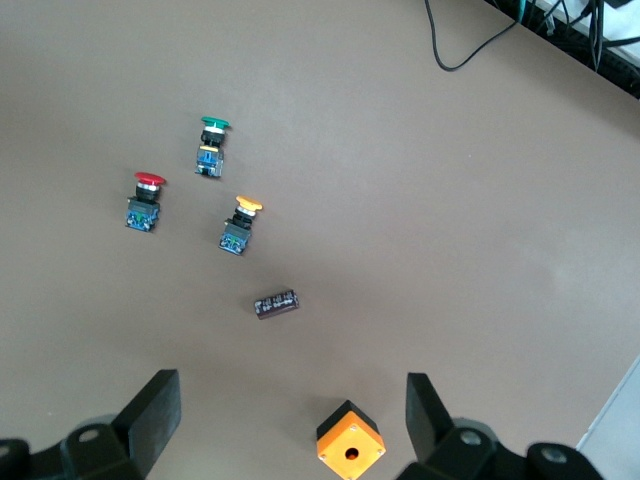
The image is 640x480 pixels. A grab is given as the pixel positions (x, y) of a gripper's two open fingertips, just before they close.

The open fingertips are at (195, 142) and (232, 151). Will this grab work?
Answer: Yes

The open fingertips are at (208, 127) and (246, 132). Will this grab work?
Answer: No

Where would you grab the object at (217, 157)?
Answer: [[195, 144], [231, 151]]

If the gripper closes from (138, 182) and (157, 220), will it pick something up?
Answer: No

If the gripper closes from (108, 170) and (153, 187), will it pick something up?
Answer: No

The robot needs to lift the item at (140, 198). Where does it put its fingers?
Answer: [[127, 196], [168, 206]]

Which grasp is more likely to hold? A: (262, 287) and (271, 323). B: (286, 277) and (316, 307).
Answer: A

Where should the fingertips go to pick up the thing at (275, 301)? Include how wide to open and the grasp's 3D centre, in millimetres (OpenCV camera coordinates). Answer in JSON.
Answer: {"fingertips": [[273, 288], [281, 317]], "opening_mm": 49, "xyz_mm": [-68, 94, 589]}

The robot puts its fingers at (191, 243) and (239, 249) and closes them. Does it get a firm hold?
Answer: No

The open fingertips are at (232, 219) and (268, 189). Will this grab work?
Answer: No

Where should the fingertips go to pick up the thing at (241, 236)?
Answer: [[221, 216], [259, 232]]

